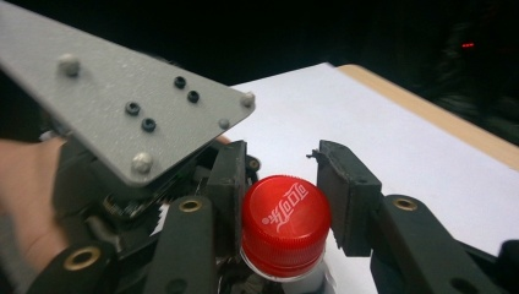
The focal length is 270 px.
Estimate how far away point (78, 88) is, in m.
0.08
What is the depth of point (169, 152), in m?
0.09
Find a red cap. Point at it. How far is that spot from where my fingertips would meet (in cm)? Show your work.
Where the fingertips would meet: at (280, 162), depth ~ 11.2 cm
Red cap: at (285, 222), depth ~ 7.8 cm
Ahead = object depth - fingertip depth = 7.8 - 11.2 = -3.4 cm
Right of the fingertips ~ -0.1 cm
Down from the fingertips ~ 1.6 cm
Total distance = sqrt(ahead**2 + right**2 + down**2) = sqrt((-3.4)**2 + (-0.1)**2 + 1.6**2) = 3.8 cm
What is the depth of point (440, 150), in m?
0.40
